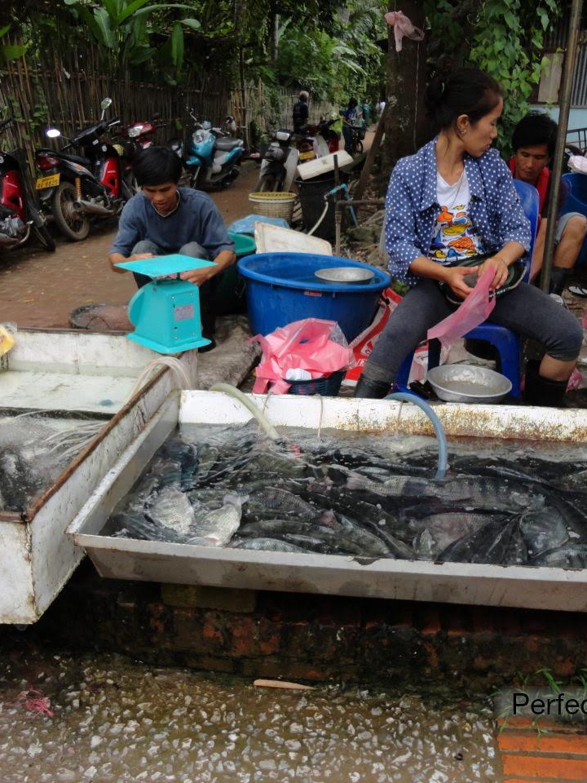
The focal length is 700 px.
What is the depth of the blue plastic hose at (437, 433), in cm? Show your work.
Opposite edges: (392, 392), (445, 475)
Real size ≈ 36.4 cm
Size in pixels = sqrt((445 - 392)^2 + (475 - 392)^2) = 98 px
Distance = focal length * real size / size in pixels = 700 * 36.4 / 98 = 260.0 cm
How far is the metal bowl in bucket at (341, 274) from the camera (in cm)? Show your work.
Opposite edges: (314, 274), (374, 274)
Real size ≈ 33.4 cm
Size in pixels = 374 - 314 = 60 px
Distance = focal length * real size / size in pixels = 700 * 33.4 / 60 = 389.7 cm
